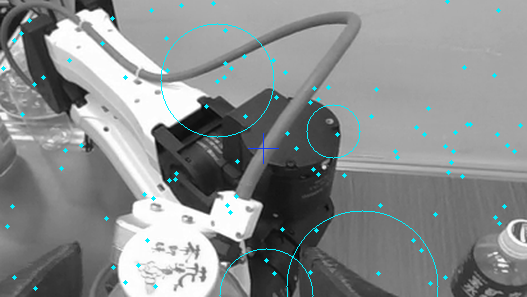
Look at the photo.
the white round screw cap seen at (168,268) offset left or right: 5 mm left
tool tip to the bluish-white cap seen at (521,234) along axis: 175 mm
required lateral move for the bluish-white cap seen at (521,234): right
